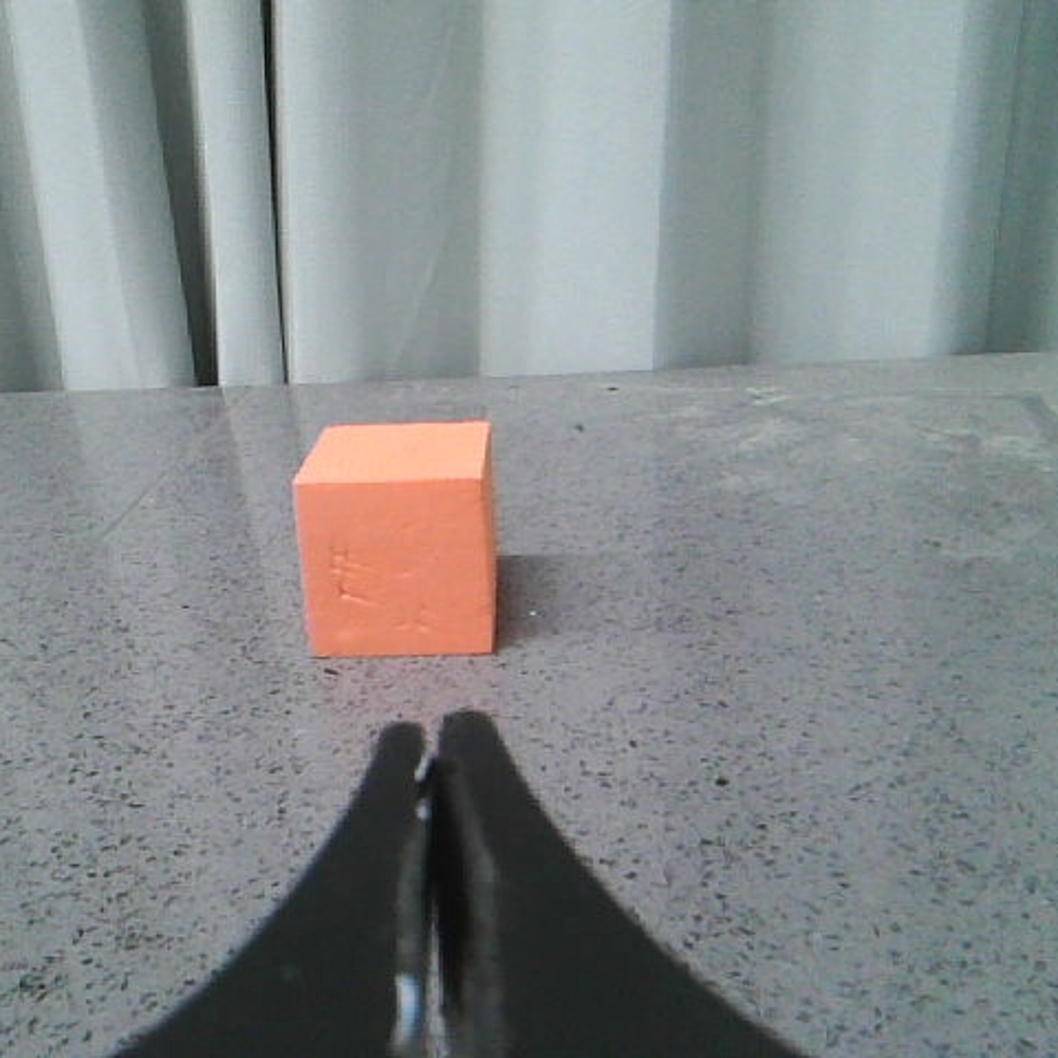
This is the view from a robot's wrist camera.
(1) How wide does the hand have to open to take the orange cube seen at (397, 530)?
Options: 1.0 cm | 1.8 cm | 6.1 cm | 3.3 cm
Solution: 6.1 cm
